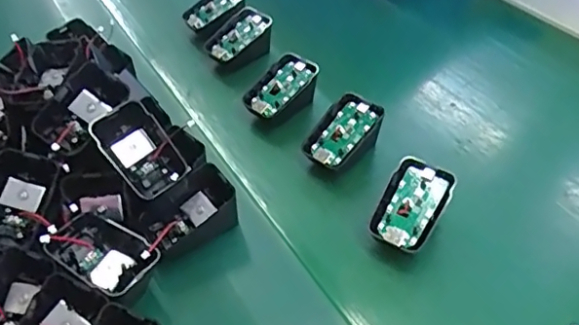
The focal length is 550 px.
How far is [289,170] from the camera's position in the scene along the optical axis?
473 mm

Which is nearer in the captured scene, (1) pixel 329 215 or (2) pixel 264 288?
(2) pixel 264 288

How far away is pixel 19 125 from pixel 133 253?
0.478 ft

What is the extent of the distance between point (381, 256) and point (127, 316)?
7.43 inches

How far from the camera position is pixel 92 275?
1.163 ft

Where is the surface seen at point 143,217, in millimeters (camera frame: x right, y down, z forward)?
(-105, 40, 395)

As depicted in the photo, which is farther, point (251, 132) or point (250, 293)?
point (251, 132)

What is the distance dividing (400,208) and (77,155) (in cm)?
23.9

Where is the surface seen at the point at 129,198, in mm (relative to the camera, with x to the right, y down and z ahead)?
(-113, 25, 387)

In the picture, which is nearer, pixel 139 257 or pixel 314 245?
pixel 139 257

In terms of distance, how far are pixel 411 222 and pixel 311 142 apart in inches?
4.44

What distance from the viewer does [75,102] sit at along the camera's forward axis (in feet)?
1.370

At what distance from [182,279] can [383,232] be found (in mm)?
144

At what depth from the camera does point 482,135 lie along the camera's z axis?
1.606ft

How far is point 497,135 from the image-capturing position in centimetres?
48.9

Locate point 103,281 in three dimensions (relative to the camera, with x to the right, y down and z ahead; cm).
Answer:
(-11.9, 7.7, 35.3)

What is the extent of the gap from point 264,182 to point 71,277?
6.99 inches

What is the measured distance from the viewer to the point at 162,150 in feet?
1.309

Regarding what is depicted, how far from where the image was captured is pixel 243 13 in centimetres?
59.2

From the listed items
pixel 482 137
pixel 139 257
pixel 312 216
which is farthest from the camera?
pixel 482 137

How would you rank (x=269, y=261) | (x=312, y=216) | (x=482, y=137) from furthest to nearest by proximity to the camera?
(x=482, y=137), (x=312, y=216), (x=269, y=261)

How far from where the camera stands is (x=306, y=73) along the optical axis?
1.658ft

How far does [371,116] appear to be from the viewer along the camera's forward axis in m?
0.460
